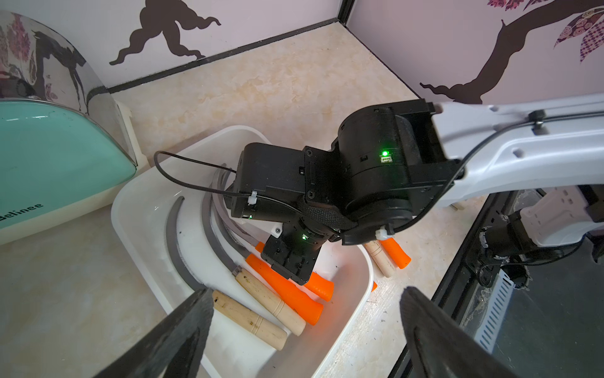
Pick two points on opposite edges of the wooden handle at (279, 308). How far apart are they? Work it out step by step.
Actual span ≈ 12.6 cm
Edge pixels: (239, 273), (303, 330)
Span in the image = √((303 − 239)² + (330 − 273)²) = 86 px
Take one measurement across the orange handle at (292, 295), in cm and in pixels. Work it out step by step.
Actual span ≈ 13.8 cm
Edge pixels: (248, 263), (319, 316)
Span in the image = √((319 − 248)² + (316 − 263)²) = 89 px
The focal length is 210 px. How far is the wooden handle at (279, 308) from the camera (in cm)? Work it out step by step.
Depth = focal length × actual span / span in the image = 210 × 12.6 / 86 = 30.8 cm
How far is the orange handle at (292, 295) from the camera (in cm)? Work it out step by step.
Depth = focal length × actual span / span in the image = 210 × 13.8 / 89 = 32.6 cm
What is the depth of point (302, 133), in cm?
50.4
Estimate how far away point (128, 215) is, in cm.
29.4
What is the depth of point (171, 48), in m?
0.488
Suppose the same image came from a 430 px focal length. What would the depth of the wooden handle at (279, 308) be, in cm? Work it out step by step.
Depth = focal length × actual span / span in the image = 430 × 12.6 / 86 = 63.0 cm
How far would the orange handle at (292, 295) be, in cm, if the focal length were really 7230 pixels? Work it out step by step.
Depth = focal length × actual span / span in the image = 7230 × 13.8 / 89 = 1121.1 cm
